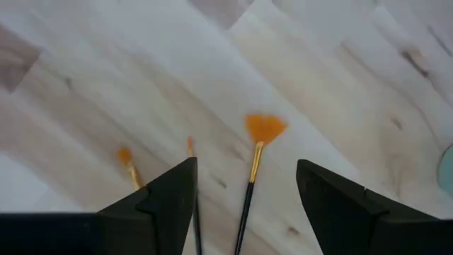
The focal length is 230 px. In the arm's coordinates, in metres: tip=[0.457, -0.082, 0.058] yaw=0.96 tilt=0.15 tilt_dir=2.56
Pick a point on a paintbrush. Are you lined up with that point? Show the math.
Paintbrush: pixel (266, 127)
Spot straight below the gripper: (241, 134)
Error right in the image ≈ 0.020 m
Error up in the image ≈ 0.005 m
Image right, in the arm's axes = (cos(yaw), sin(yaw)) = (cos(0.96), sin(0.96)) = (0.574, 0.819)
Image up, in the arm's axes = (-sin(yaw), cos(yaw)) = (-0.819, 0.574)
Move = error right * image right + error up * image up = 0.020 * (0.574, 0.819) + 0.005 * (-0.819, 0.574) = (0.007, 0.019) m
New position = tip + move = (0.457, -0.082) + (0.007, 0.019) = (0.464, -0.063) m
Length of the move = sqrt(0.007^2 + 0.019^2) = 0.02025 m
Lined up (within 0.02 m)? 0.02025 >= 0.02, so no
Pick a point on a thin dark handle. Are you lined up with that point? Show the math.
Thin dark handle: pixel (249, 193)
Spot straight below the gripper: (241, 134)
Error right in the image ≈ 0.008 m
Error up in the image ≈ -0.049 m
Image right, in the arm's axes = (cos(yaw), sin(yaw)) = (cos(0.96), sin(0.96)) = (0.574, 0.819)
Image up, in the arm's axes = (-sin(yaw), cos(yaw)) = (-0.819, 0.574)
Move = error right * image right + error up * image up = 0.008 * (0.574, 0.819) + (-0.049) * (-0.819, 0.574) = (0.045, -0.022) m
New position = tip + move = (0.457, -0.082) + (0.045, -0.022) = (0.502, -0.104) m
Length of the move = sqrt(0.045^2 + (-0.022)^2) = 0.050 m
Lined up (within 0.02 m)? 0.050 >= 0.02, so no
